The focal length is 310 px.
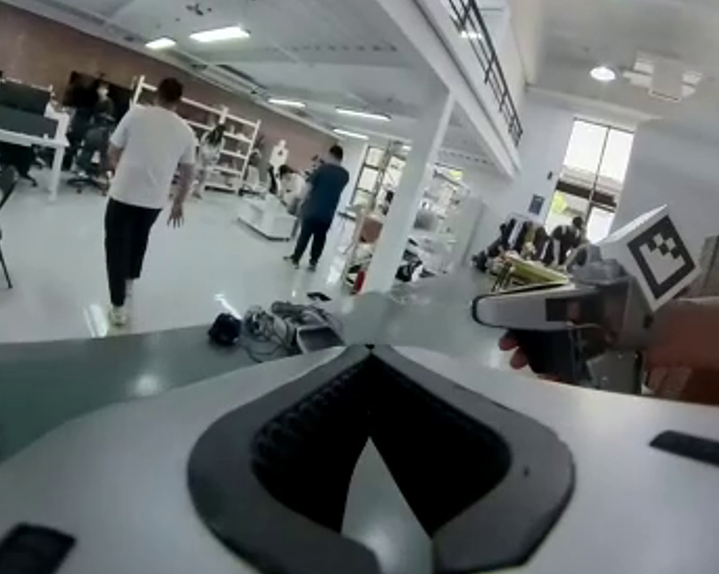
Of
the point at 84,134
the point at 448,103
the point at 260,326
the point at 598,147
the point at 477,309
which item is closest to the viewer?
the point at 477,309

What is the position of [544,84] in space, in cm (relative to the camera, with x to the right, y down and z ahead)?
(467.6, -474.3, 598.6)

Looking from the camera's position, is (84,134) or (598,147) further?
(598,147)

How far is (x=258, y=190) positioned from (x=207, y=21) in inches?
142.07

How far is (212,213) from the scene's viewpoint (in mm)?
5172

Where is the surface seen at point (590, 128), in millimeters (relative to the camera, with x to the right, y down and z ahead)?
(5890, -3636, 6131)

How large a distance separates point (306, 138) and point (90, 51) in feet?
14.954

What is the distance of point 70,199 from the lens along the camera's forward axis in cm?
323.0

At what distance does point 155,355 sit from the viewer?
150.4 cm

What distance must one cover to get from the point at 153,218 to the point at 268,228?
295.3 centimetres

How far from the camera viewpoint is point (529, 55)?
5193mm

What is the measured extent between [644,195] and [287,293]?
3.228m

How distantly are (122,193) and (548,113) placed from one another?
864.8 cm

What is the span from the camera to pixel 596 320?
232 millimetres

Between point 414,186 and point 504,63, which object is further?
point 504,63

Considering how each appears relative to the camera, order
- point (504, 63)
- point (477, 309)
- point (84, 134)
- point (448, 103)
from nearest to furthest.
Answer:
point (477, 309)
point (448, 103)
point (84, 134)
point (504, 63)

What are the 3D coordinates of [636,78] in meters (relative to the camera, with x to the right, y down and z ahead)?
(6.084, -4.040, 4.414)

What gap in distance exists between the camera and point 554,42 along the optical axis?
502.7cm

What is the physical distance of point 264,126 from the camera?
5.745 m

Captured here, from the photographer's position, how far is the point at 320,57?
324.6 centimetres

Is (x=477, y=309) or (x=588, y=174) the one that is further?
(x=588, y=174)

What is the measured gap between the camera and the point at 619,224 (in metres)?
1.560

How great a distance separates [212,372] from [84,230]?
267.6 centimetres
